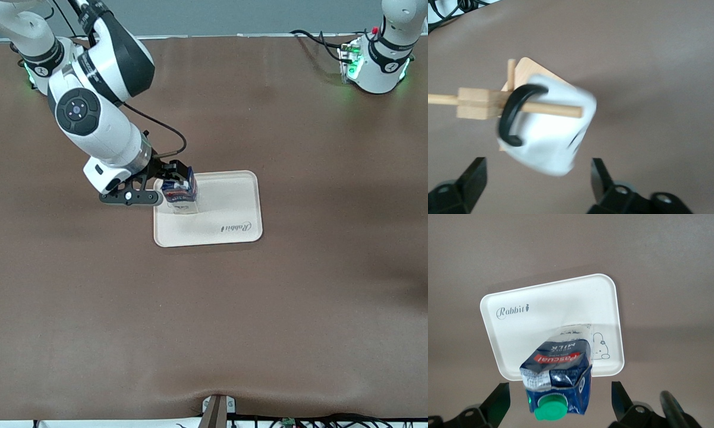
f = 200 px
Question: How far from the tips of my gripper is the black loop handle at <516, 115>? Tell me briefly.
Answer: Looks like 5.2 centimetres.

